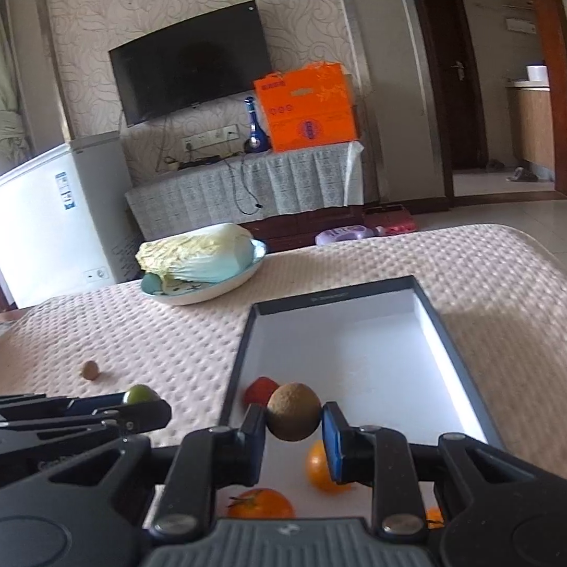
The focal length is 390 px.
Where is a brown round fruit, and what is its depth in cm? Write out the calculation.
Location: (294, 408)
Edge pixels: (291, 441), (296, 383)
Size in pixels = √((296 − 291)² + (441 − 383)²) = 58 px
Real size ≈ 2.2 cm
Distance from the camera = focal length × real size / size in pixels = 390 × 2.2 / 58 = 14.8 cm
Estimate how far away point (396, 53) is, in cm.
169.2
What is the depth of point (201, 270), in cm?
54.1
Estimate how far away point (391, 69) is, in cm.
174.0
